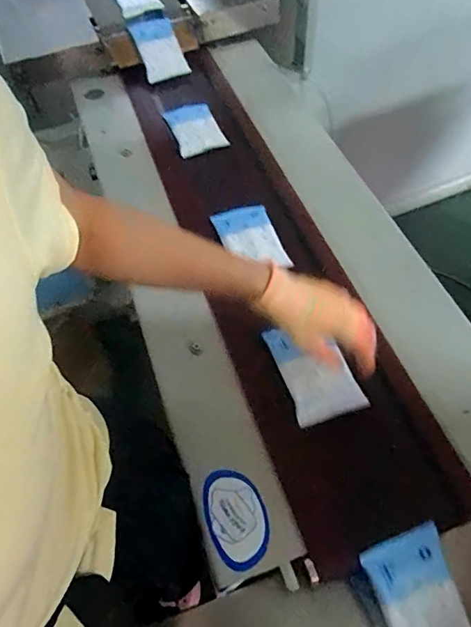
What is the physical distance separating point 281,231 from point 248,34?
56.7 cm

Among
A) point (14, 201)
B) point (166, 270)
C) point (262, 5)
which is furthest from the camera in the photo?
point (262, 5)

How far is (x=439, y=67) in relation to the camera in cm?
159.8

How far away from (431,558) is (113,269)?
0.44 metres

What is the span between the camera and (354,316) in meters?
0.50

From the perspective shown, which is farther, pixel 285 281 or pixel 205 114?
pixel 205 114

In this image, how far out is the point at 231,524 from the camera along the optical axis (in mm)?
504

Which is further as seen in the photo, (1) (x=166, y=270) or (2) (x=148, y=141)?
(2) (x=148, y=141)

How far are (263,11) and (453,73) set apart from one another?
924 mm

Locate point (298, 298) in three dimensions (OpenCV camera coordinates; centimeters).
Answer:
(6.4, -1.5, 47.8)

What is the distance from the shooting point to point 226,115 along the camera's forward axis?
86.9 centimetres

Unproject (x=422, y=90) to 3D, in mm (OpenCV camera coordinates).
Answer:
(670, -800, 1678)

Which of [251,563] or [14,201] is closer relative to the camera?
[14,201]

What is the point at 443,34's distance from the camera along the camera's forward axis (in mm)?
1493

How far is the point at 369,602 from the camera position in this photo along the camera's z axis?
503mm

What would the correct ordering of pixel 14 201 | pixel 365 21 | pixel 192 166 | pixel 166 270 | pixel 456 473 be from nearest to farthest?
pixel 14 201, pixel 166 270, pixel 456 473, pixel 192 166, pixel 365 21

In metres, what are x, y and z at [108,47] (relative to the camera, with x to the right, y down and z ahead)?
(-0.251, -0.527, 0.925)

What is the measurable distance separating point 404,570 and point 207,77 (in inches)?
34.76

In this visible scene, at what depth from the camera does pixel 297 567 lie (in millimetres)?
482

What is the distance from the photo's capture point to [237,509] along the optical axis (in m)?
0.51

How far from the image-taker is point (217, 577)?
0.48m

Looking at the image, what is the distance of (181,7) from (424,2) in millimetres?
880

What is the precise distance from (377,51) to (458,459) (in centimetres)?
157.1
